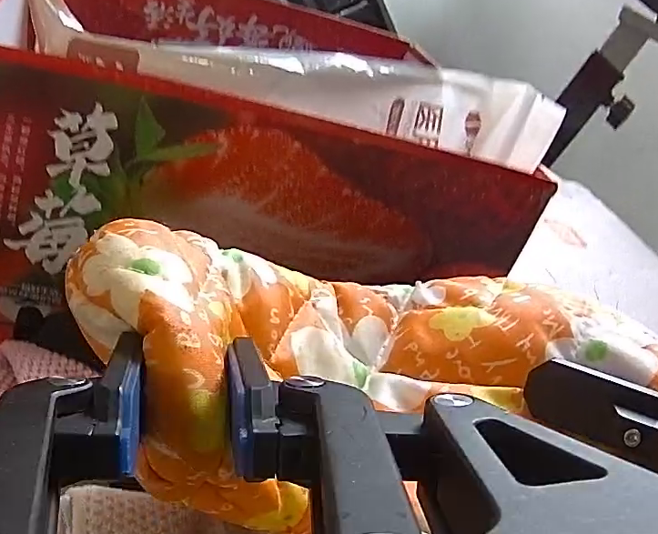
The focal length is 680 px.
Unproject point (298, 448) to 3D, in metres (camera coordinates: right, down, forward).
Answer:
(-0.004, 0.028, 0.102)

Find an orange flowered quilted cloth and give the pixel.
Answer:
[422, 330]

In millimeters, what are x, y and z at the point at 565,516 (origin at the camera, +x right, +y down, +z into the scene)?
(28, 29, 71)

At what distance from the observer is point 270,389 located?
11.4 centimetres

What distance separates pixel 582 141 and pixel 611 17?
251 millimetres

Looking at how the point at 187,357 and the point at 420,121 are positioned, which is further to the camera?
the point at 420,121

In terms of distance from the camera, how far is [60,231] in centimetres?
29.5

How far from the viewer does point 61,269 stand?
0.31m

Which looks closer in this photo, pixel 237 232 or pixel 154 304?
pixel 154 304

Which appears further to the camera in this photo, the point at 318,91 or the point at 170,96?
the point at 318,91

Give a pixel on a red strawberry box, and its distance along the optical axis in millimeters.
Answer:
[241, 176], 302 millimeters

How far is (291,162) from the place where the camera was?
0.30 meters

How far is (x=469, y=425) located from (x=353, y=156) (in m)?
0.23

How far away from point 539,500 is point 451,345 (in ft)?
0.41

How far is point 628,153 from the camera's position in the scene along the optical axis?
48.76 inches

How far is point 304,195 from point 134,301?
0.19m

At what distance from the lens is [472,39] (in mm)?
1369

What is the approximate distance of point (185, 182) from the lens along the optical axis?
296 mm

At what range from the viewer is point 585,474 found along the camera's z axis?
0.277ft
